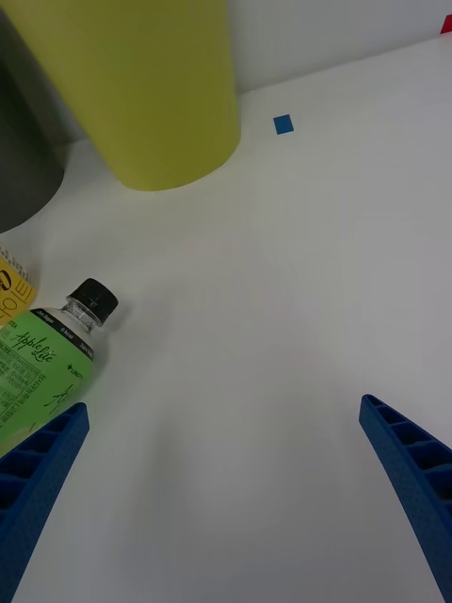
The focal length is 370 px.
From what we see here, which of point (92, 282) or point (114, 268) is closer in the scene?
point (92, 282)

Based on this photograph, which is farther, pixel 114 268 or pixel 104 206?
pixel 104 206

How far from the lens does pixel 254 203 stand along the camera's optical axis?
1.136ft

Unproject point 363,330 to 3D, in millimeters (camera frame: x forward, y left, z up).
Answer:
(246, -93, -19)

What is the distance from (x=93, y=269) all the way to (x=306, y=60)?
377mm

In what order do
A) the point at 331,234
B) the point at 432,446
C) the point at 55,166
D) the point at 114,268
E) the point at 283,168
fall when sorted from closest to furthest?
1. the point at 432,446
2. the point at 331,234
3. the point at 114,268
4. the point at 283,168
5. the point at 55,166

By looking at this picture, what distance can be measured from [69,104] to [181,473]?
33.3cm

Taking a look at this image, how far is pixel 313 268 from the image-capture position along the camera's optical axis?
286 millimetres

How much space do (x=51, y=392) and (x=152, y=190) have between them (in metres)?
0.243

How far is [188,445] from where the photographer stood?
228 mm

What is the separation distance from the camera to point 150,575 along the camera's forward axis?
7.56 inches

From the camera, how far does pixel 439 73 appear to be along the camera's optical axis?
1.331 ft

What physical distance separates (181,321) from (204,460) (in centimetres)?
10.5

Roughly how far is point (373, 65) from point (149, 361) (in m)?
0.447

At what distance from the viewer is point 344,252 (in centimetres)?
28.9

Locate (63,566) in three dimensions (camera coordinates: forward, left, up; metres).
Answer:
(0.204, 0.090, -0.147)

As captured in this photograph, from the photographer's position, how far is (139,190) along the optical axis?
15.81 inches

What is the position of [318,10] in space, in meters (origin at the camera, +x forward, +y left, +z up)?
(0.422, -0.109, 0.337)

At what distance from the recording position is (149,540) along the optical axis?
202 millimetres

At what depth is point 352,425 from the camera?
8.39 inches

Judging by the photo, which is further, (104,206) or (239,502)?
(104,206)

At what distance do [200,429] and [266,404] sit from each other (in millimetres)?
44

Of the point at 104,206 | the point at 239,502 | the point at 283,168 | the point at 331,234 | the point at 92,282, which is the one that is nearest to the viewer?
the point at 239,502
